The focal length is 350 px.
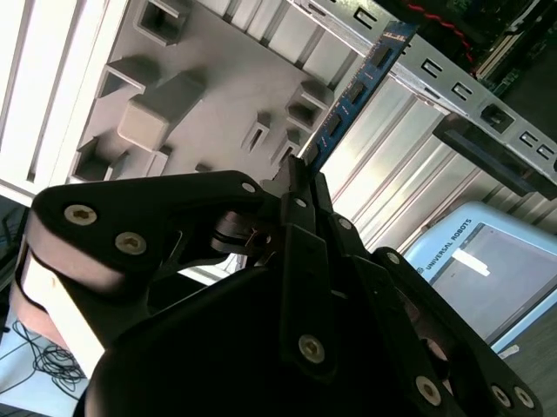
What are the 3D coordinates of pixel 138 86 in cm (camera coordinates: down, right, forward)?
(-10.6, -12.2, 30.3)

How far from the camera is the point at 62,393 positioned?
1.686 m

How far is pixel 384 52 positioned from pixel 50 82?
34.4 centimetres

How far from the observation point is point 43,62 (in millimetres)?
334

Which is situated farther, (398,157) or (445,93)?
(398,157)

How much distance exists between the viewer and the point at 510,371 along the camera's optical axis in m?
0.092

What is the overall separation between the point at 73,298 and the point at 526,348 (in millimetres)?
2395

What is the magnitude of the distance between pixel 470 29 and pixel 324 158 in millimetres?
112

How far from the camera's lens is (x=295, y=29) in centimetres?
31.9

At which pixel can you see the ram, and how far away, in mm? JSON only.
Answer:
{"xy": [355, 87], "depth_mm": 153}

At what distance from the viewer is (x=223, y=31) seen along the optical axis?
0.317 metres

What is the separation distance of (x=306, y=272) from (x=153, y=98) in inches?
7.65

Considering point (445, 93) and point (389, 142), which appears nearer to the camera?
point (445, 93)

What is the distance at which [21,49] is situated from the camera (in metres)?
0.328

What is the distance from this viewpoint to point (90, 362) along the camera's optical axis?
0.223ft

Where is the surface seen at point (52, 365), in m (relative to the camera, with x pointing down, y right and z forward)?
(0.749, -1.054, 1.597)

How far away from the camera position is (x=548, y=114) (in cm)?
28.3
